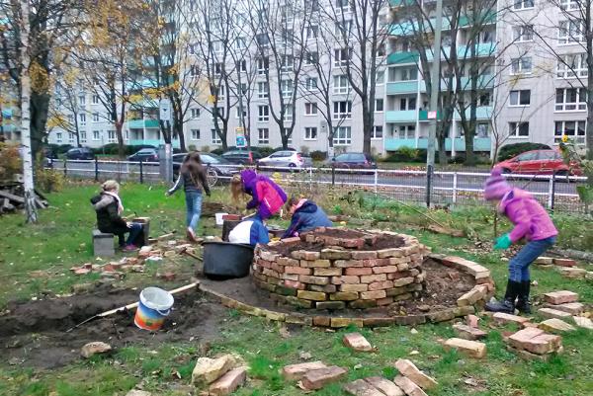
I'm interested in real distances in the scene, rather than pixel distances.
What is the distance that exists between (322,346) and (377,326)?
2.39 ft

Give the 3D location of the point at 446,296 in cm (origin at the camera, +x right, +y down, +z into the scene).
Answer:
(170, 112, 591)

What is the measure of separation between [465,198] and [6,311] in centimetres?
1168

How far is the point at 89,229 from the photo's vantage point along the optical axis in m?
11.1

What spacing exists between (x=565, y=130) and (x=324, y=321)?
4162 centimetres

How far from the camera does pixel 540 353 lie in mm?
4367

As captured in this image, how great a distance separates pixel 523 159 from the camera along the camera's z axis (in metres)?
23.8

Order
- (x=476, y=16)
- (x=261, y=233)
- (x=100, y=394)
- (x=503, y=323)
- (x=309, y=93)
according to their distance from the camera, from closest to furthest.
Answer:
1. (x=100, y=394)
2. (x=503, y=323)
3. (x=261, y=233)
4. (x=476, y=16)
5. (x=309, y=93)

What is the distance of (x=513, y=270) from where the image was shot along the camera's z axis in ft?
18.6

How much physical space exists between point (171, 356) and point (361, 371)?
5.36ft

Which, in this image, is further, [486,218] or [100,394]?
[486,218]

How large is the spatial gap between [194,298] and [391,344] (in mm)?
2482

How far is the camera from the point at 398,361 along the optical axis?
407cm

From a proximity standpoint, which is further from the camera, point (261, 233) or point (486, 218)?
point (486, 218)

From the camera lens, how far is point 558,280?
22.9 ft

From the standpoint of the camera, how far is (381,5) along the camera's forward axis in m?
32.5

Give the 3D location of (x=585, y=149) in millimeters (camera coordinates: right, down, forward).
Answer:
(5636, -944, 10148)

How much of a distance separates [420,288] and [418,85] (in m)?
43.6

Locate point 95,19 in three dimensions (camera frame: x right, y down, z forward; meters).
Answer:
(-4.85, -4.31, 12.55)

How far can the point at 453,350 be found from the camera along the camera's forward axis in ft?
14.8

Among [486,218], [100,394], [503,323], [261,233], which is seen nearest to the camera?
[100,394]

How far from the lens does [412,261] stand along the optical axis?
18.6 feet
